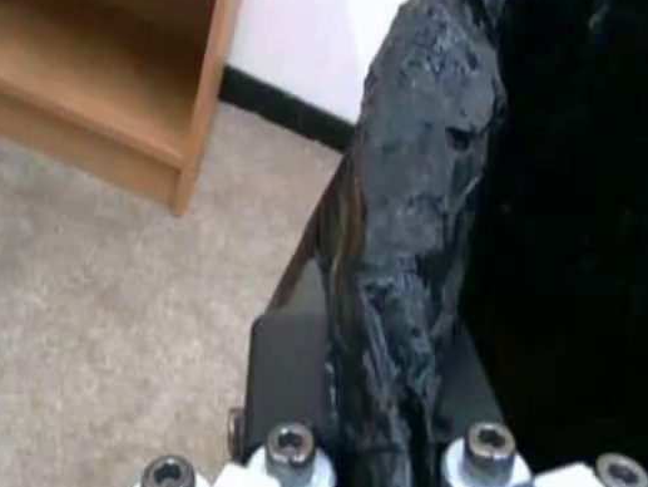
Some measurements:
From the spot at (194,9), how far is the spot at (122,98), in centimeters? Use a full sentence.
distance from the spot at (194,9) to the spot at (122,98) is roughly 24.5 cm
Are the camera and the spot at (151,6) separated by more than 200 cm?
no
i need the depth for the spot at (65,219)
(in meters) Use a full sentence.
Looking through the camera, the spot at (65,219) is about 0.734 m away.
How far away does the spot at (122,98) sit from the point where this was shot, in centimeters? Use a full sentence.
The range from the camera to the spot at (122,98) is 83.2 cm.
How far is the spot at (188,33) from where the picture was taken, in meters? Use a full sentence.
From the viewpoint of this photo, the spot at (188,33) is 1.038 m away.
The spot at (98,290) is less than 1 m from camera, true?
yes
